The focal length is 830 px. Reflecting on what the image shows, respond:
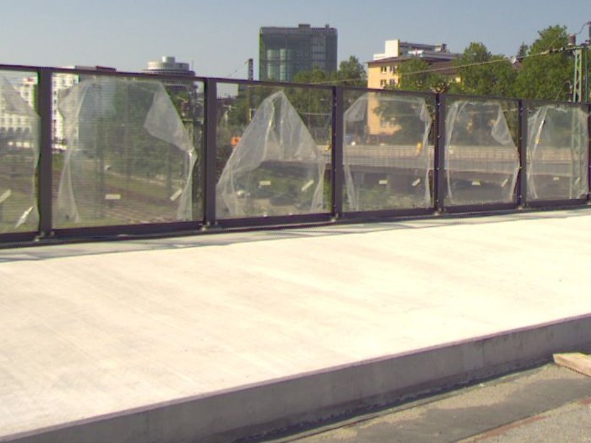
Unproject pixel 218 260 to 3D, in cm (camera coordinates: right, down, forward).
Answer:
(-72, 35, 818)

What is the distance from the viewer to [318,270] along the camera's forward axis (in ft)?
25.5

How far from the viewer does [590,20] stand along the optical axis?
3259 centimetres

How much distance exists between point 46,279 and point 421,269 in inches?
131

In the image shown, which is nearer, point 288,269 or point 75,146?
point 288,269

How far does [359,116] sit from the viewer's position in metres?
11.6

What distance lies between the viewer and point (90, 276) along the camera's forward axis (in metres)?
7.33

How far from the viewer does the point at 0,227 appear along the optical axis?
29.8 ft

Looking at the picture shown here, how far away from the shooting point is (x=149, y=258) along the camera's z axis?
8.23 meters

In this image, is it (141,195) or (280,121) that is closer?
(141,195)

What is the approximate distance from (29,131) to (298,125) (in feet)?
11.3

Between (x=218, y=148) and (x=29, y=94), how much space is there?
232cm

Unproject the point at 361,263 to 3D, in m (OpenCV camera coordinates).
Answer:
(0.66, 0.39, 8.18)

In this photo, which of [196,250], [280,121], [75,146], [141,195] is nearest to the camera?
[196,250]

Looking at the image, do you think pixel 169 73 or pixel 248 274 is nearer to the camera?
pixel 248 274

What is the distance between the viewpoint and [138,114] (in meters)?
9.78

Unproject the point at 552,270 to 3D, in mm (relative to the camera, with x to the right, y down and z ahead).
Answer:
(2520, 466, 8014)

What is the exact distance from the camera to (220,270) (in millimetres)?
7671

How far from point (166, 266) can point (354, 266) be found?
1.75 metres

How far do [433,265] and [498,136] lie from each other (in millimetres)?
5827

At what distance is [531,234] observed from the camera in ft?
34.1

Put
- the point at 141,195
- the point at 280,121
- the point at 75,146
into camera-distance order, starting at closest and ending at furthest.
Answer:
the point at 75,146, the point at 141,195, the point at 280,121

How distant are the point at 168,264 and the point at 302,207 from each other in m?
3.57
